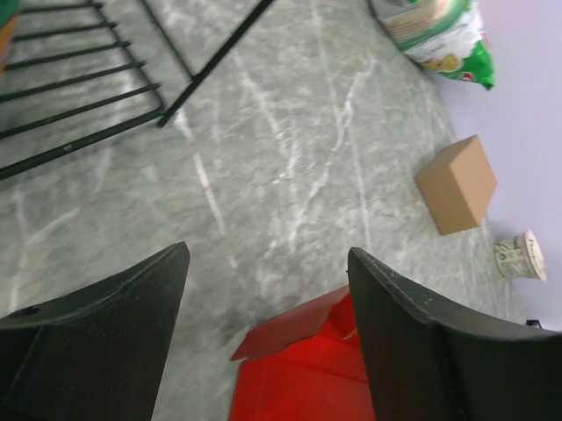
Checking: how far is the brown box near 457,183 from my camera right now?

approx. 44.3 cm

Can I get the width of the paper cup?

approx. 7.9 cm

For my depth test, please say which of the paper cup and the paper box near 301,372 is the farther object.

the paper cup

